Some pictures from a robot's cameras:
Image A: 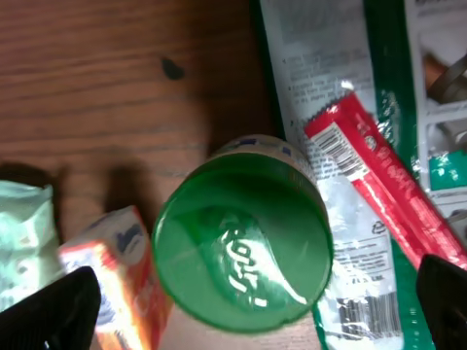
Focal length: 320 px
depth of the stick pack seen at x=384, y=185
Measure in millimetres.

Roughly 164 mm from the viewpoint.

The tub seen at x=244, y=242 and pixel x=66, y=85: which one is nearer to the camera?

the tub seen at x=244, y=242

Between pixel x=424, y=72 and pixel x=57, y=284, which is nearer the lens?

That's pixel x=57, y=284.

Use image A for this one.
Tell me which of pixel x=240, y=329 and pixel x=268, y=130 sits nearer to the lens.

Should be pixel x=240, y=329.

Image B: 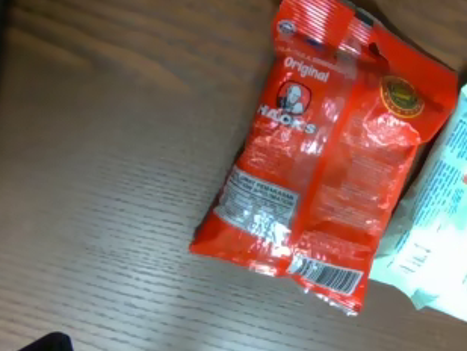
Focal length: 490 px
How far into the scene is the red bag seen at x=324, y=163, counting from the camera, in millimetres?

It's 265 mm away.

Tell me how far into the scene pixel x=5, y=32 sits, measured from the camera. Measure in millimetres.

Somewhere near 288 mm.

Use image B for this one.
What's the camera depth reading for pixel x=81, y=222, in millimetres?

It's roughly 309 mm from the lens.

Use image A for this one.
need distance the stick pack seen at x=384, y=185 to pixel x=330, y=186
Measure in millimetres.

It's about 30 mm.

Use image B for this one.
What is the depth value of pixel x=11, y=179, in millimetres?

It's 305 mm away.

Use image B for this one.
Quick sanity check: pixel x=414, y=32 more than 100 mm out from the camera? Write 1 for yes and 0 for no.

1

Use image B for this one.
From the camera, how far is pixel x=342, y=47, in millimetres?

About 262 mm from the camera.

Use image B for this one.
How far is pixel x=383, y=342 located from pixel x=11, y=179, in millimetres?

That's roughly 258 mm.

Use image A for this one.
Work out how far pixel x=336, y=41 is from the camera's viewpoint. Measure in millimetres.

I'd say 159 mm.

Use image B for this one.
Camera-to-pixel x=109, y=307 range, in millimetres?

Estimated at 320 mm.

